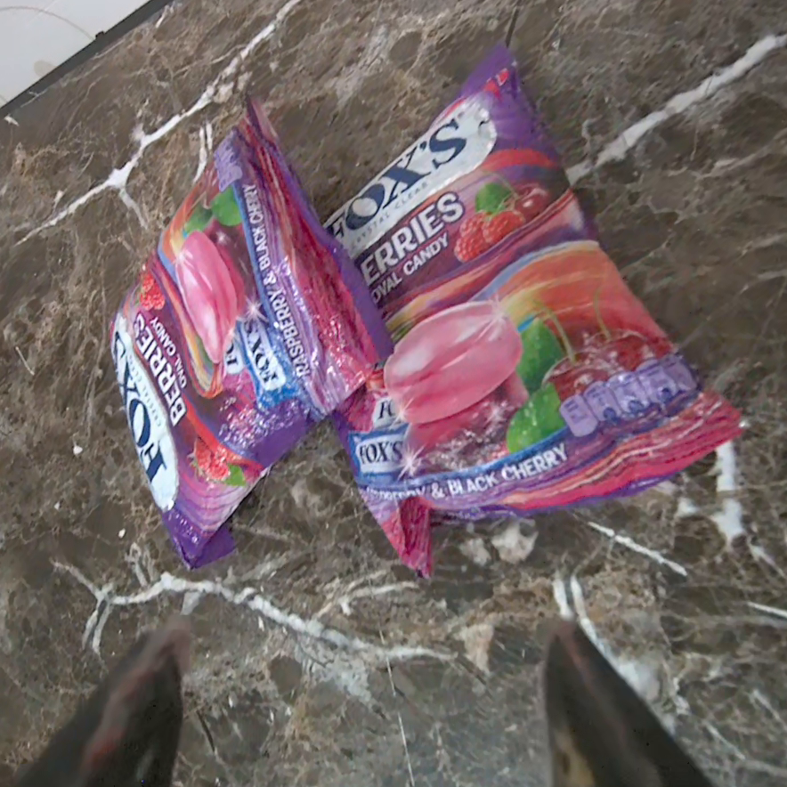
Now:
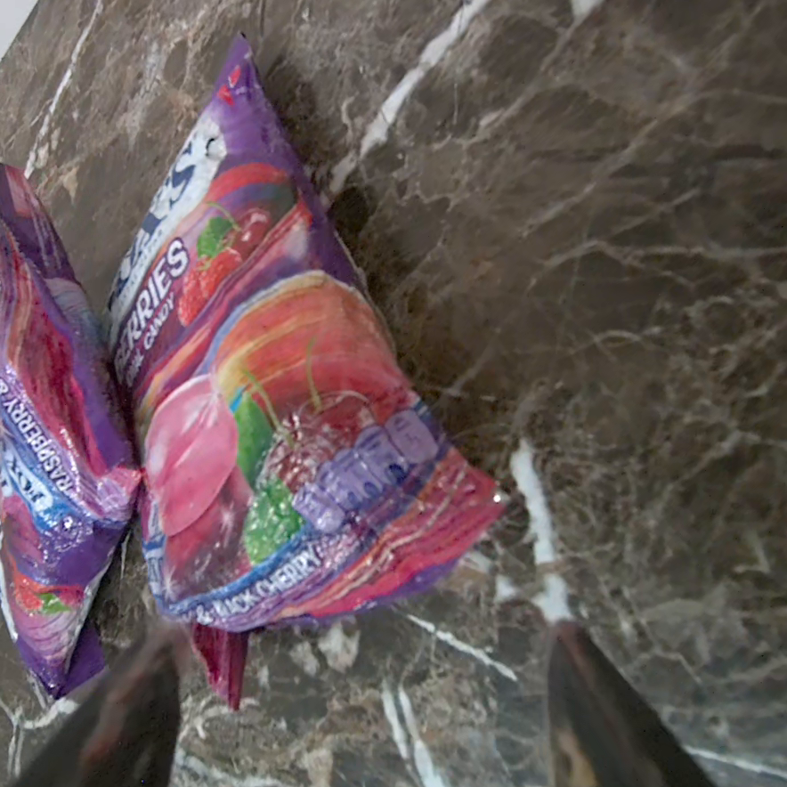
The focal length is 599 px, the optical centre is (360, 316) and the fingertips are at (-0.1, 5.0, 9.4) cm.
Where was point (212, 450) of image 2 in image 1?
[490, 358]
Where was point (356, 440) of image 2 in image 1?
[638, 366]
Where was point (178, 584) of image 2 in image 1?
[422, 462]
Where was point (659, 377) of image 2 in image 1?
out of view
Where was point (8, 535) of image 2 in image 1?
[206, 410]
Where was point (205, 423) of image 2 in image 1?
[485, 337]
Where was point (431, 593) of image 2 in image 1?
[615, 506]
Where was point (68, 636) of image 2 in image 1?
[226, 512]
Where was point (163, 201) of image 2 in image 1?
[420, 160]
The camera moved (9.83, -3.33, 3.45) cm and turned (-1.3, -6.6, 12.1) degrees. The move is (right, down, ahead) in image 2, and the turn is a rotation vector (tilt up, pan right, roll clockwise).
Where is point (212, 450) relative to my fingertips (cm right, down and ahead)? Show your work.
In image 1: (490, 358)
Lens distortion: small
With the camera's turn undone = (490, 358) rotated by (1.3, 6.6, -12.1) degrees = (569, 309)
Parallax in x = 569 - 212 = 357 px
Pixels from centre = 569 - 360 = 209 px
Depth = (focal length · move right - pixels from centre · move ahead) / parallax = (599 · 9.83 - 209 · 3.45) / 357 = (5888.17 - 721.05) / 357 = 5167.12 / 357 = 14.5 cm
Right of the camera ≈ -3.6 cm
Down from the camera ≈ 3.0 cm
From the fingertips = (right, down, depth) - fingertips = (-3.6, 3.0, 14.5) - (-0.1, 5.0, 9.4) = (-3.5, -2.0, 5.1) cm
Between the fingers? no
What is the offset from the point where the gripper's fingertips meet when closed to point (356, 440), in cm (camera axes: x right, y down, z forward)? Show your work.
In image 1: (638, 366)
Lens distortion: small
With the camera's turn undone = (638, 366) rotated by (1.3, 6.6, -12.1) degrees = (730, 284)
Parallax in x = 730 - 356 = 374 px
Pixels from centre = 730 - 360 = 370 px
Depth = (focal length · move right - pixels from centre · move ahead) / parallax = (599 · 9.83 - 370 · 3.45) / 374 = (5888.17 - 1276.5) / 374 = 4611.67 / 374 = 12.3 cm
Right of the camera = (x - centre x) · depth / focal length = (356 - 360) · 12.3 / 599 = -0.1 cm
Down from the camera = (y - centre y) · depth / focal length = (440 - 316) · 12.3 / 599 = 2.5 cm
From the fingertips = (right, down, depth) - fingertips = (-0.1, 2.5, 12.3) - (-0.1, 5.0, 9.4) = (0.0, -2.5, 2.9) cm
Between the fingers? no
